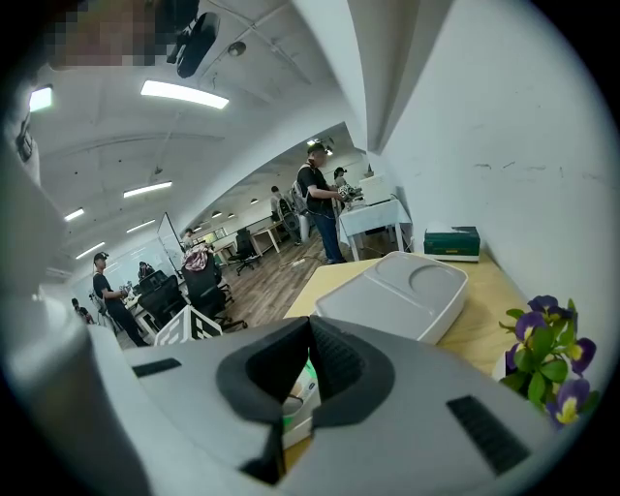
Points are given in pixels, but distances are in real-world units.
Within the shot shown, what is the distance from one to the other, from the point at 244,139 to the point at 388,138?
2915 millimetres

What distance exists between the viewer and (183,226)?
4.491 metres

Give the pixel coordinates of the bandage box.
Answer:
[301,392]

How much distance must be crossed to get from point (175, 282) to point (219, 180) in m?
2.836

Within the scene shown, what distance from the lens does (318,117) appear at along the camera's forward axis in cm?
198.7

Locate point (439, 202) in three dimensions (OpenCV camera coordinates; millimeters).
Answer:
(611, -210, 551)

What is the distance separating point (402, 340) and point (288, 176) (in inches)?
189.64

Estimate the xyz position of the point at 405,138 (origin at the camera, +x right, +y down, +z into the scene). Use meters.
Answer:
(0.574, -0.664, 0.677)

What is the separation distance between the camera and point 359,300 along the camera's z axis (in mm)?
258

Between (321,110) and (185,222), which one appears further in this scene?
(185,222)

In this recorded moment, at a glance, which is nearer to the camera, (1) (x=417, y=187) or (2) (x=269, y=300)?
(1) (x=417, y=187)

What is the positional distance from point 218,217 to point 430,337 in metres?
6.224

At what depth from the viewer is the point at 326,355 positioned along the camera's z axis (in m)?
0.081

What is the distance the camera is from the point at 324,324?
92 mm

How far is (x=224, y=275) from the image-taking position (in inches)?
143.79

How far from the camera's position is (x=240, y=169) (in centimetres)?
287.1

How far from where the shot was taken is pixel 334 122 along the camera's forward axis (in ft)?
6.409

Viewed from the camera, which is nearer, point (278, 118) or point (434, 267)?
point (434, 267)
